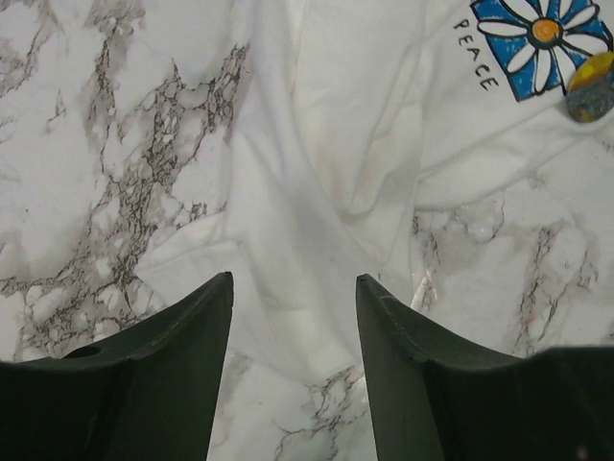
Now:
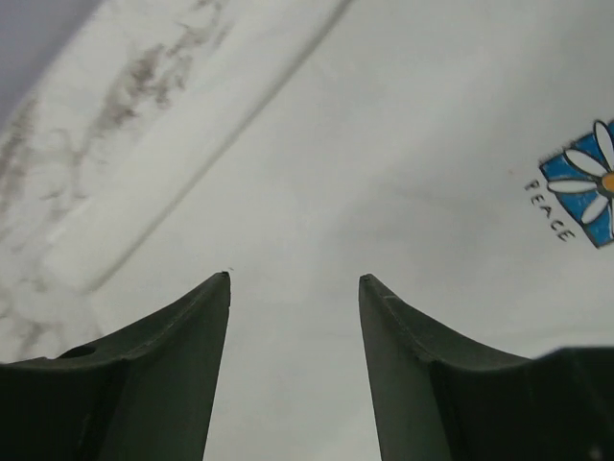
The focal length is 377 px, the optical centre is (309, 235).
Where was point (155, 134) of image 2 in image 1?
out of view
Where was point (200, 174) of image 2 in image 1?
out of view
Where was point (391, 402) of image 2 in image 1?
on the gripper
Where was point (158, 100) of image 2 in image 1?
out of view
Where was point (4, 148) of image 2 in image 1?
out of view
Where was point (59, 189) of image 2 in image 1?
out of view
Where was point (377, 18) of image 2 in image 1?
out of view
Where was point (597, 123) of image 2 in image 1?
out of view
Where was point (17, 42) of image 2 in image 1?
out of view
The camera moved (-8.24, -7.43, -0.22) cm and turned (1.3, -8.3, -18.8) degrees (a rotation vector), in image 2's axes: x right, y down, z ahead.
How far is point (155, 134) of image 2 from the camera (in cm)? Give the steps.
In image 1: out of view, so can't triangulate
Depth by eye ~ 33.0 cm
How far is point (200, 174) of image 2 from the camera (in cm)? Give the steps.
In image 1: out of view, so can't triangulate
Depth by eye ~ 32.2 cm
